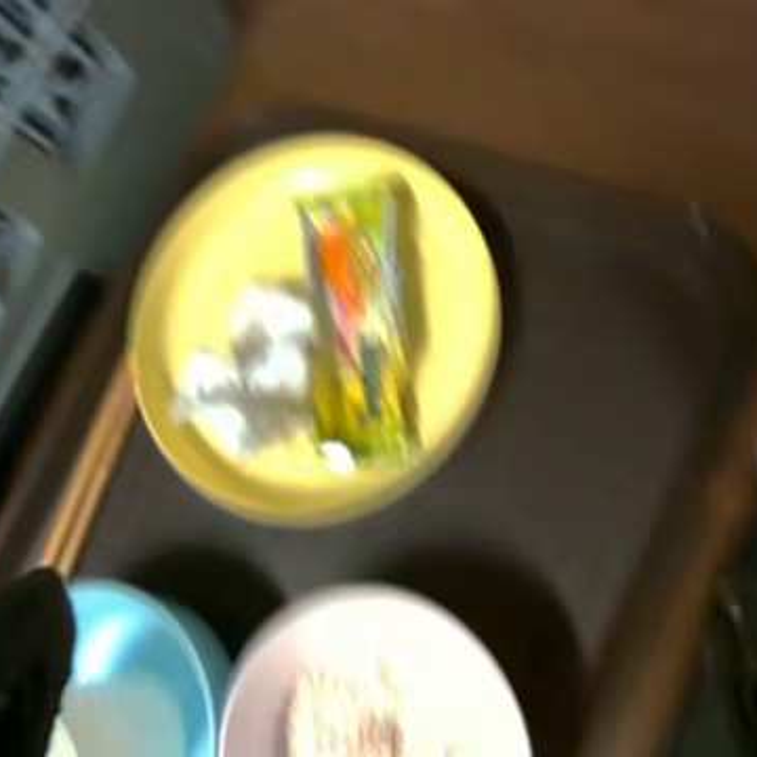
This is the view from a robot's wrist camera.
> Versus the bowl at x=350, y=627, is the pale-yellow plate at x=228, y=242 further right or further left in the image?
left
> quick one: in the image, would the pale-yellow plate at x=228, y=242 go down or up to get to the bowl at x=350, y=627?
down
